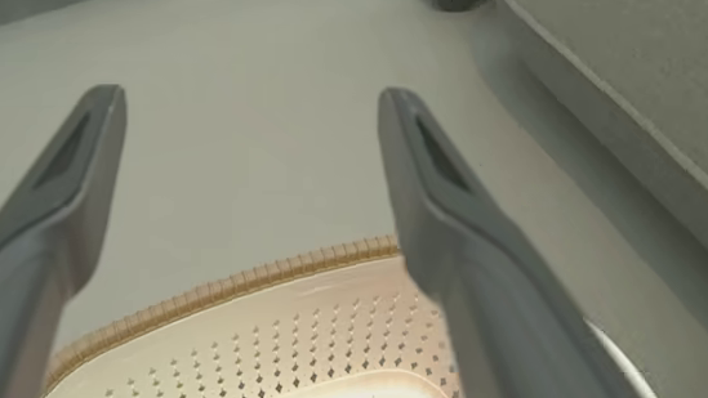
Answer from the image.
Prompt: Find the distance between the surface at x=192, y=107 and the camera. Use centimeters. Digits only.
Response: 60.0

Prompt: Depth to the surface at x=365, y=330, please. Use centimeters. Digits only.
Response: 43.4

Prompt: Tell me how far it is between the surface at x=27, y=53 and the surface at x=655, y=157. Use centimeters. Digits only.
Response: 58.1

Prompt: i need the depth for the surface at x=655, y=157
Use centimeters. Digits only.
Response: 50.7

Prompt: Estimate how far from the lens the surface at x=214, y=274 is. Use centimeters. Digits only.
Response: 51.3

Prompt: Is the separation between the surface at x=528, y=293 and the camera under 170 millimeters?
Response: yep

